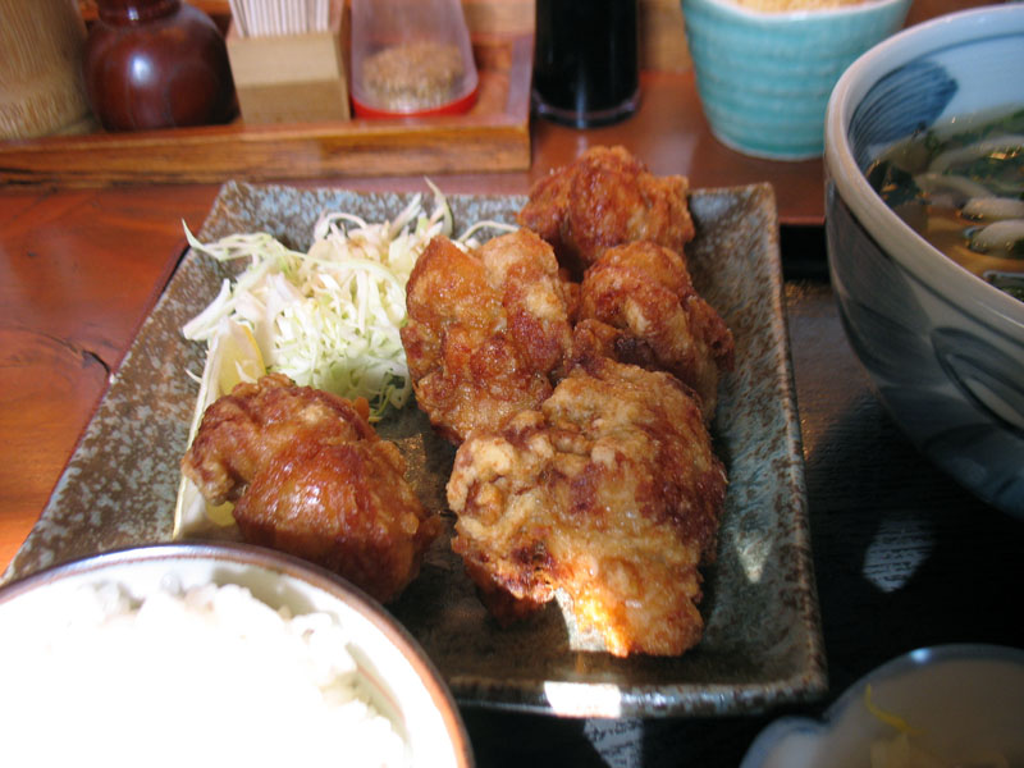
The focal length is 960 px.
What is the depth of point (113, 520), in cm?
22.9
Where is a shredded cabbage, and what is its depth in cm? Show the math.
Pixel: (330, 300)
Edge pixels: (184, 336), (512, 228)
Size in the image = √((512 − 184)² + (336 − 228)²) = 345 px
True size ≈ 10.1 cm
Distance from the camera = focal length × true size / size in the image = 960 × 10.1 / 345 = 28.1 cm
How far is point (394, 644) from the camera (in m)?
0.167
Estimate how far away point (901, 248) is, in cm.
18.2
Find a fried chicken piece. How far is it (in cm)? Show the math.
Pixel: (595, 508)
Edge pixels: (562, 380), (631, 652)
Size in the image = √((631 − 562)² + (652 − 380)²) = 281 px
True size ≈ 5.9 cm
Distance from the camera = focal length × true size / size in the image = 960 × 5.9 / 281 = 20.2 cm
